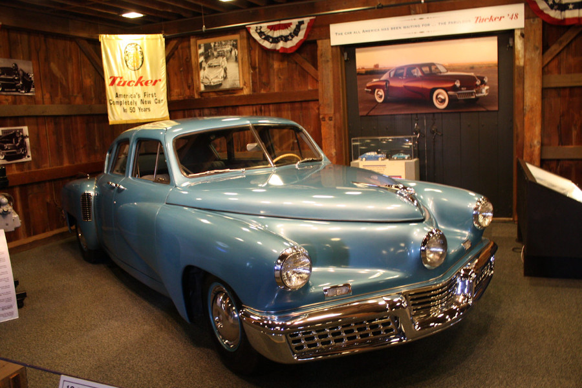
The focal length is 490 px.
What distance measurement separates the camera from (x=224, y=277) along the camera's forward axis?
8.34ft

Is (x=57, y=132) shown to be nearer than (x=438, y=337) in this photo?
No

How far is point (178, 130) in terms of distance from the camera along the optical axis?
3.58 m

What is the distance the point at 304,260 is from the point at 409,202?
0.82 meters

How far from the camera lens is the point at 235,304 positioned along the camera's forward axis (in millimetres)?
2549

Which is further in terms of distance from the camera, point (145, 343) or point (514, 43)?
point (514, 43)

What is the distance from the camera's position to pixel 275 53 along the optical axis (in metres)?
6.81

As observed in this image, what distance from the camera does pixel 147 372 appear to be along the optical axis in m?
2.87

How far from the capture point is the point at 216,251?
102 inches

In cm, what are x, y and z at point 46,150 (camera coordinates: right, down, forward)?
(-329, -58, 659)

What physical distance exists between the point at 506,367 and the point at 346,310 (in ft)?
3.54

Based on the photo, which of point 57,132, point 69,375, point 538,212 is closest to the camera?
point 69,375

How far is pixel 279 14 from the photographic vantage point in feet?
21.7

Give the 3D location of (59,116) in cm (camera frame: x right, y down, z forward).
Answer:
(-320, -107, 674)

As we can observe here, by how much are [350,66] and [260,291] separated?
477 centimetres

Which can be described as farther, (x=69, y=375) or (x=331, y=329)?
(x=331, y=329)

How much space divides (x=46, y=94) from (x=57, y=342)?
4.32 meters

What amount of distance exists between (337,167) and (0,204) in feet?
9.75

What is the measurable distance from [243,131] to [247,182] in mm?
679

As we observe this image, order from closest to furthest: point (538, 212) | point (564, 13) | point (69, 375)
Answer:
point (69, 375), point (538, 212), point (564, 13)

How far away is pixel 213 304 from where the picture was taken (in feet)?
9.42

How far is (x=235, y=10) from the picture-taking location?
267 inches

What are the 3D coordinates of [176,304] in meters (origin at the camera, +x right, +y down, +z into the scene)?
(-0.72, 0.69, 3.06)
